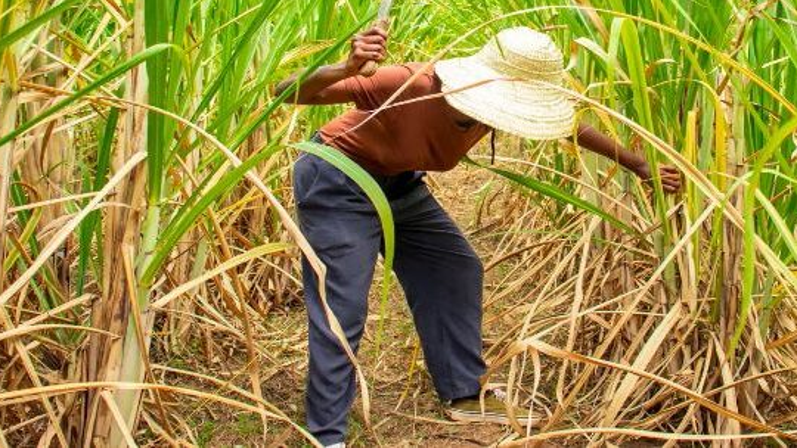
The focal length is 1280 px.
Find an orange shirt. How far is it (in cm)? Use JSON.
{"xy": [400, 124], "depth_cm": 451.1}
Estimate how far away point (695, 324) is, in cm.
368.5
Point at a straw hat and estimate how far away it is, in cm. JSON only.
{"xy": [512, 86], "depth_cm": 404.3}
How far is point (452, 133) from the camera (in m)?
4.47
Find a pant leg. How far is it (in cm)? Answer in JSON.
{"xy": [440, 292], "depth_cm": 496.2}
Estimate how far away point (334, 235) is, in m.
4.60
